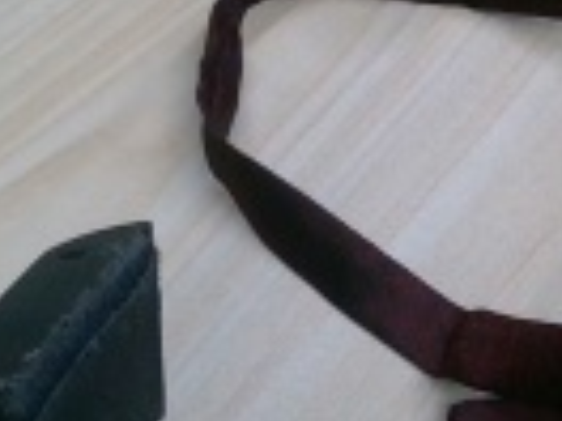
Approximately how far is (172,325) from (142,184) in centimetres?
3.5

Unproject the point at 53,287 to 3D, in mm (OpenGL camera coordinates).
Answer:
(-19, -7, -82)

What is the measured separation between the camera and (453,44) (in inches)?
8.57

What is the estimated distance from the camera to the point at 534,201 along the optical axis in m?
0.19

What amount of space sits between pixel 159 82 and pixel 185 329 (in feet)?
0.21

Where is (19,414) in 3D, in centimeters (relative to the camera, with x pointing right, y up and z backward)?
(-1.8, -1.4, -6.6)

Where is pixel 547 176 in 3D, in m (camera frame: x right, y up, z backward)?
(0.058, 0.007, -0.194)

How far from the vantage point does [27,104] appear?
8.44 inches

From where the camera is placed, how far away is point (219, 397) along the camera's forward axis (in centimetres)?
17.2

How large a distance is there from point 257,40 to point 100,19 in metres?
0.04

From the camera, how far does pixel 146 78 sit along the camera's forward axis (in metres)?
0.22

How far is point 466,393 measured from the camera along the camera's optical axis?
168 mm

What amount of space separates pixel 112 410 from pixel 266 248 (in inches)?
4.25

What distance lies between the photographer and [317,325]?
0.585 ft

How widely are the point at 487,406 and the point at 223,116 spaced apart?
0.09m

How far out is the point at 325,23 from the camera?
8.80 inches

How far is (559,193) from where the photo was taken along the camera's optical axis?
0.19 m

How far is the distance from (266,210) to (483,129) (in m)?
0.05
